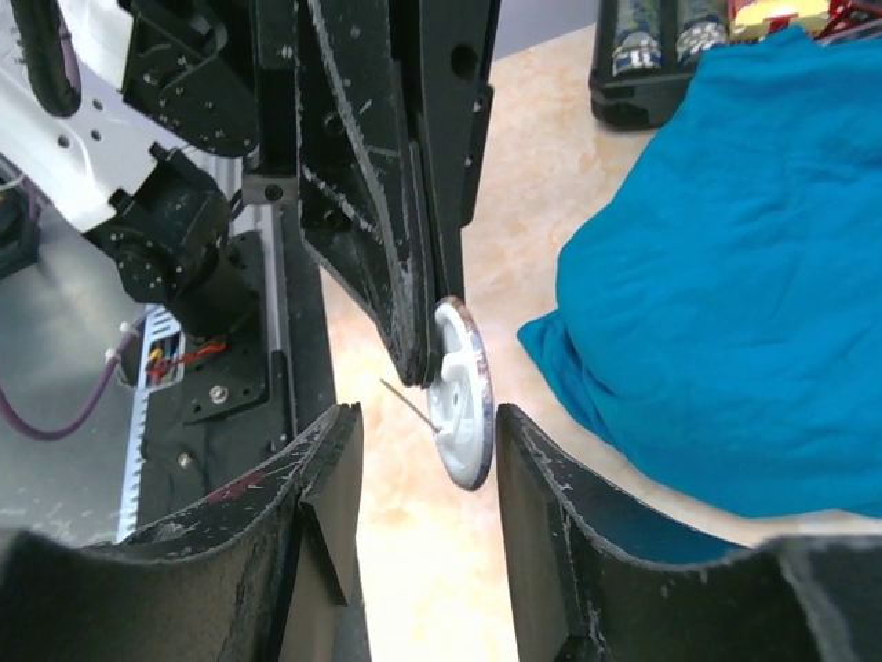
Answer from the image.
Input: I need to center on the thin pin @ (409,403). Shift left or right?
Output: left
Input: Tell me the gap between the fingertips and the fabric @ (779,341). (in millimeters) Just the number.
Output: 282
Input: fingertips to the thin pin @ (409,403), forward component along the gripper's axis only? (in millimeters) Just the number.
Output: 151
